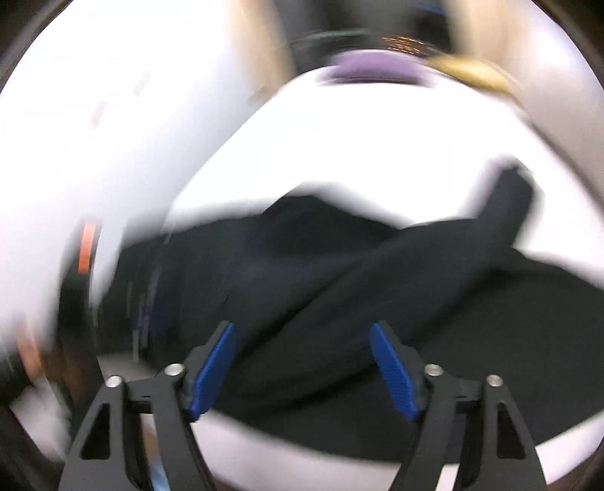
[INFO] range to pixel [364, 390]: 15.9 centimeters
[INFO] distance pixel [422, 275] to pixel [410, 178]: 20.9 centimeters
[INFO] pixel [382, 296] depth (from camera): 16.7 centimeters
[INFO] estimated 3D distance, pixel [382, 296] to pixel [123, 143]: 132.2 centimeters
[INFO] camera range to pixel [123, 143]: 82.0 centimeters
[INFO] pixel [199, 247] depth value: 25.3 centimeters
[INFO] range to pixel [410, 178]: 30.7 centimeters
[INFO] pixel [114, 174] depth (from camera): 81.7 centimeters
